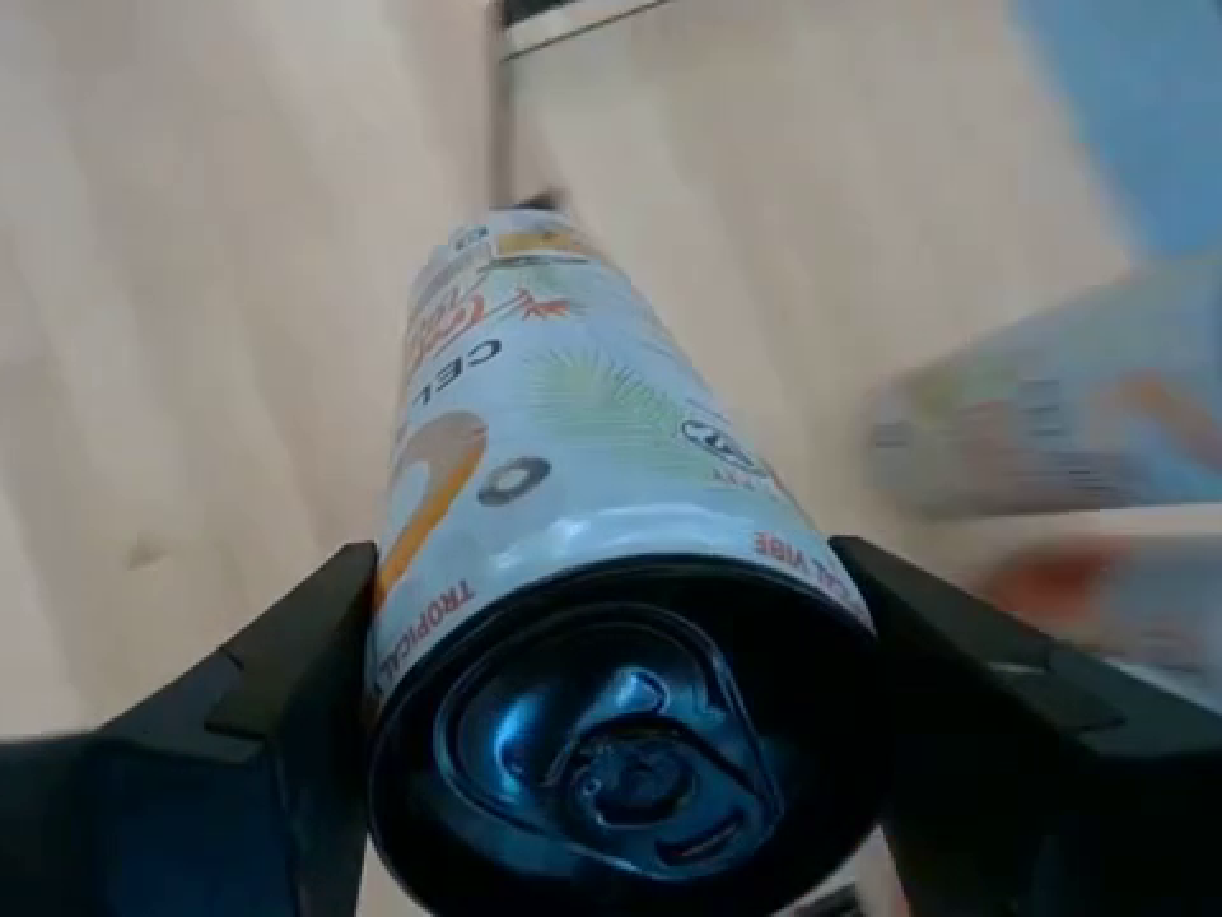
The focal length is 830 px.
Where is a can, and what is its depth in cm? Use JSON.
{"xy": [622, 663], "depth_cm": 8.1}
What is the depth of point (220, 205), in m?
0.455
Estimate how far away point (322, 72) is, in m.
0.467
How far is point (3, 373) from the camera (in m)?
0.438
